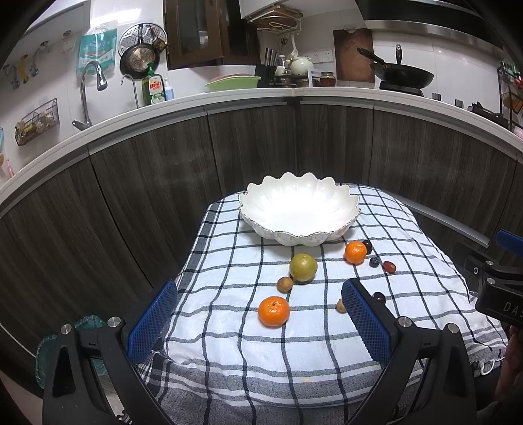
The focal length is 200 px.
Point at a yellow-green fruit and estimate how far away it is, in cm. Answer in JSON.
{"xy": [304, 266], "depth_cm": 31.3}
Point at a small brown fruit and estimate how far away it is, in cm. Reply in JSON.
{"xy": [284, 285], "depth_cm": 31.0}
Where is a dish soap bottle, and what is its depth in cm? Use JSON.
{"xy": [153, 92], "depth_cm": 73.5}
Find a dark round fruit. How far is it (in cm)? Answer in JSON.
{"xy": [389, 267], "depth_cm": 31.0}
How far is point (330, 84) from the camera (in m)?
1.011
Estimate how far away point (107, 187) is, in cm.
45.2
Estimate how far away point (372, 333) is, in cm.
6.7
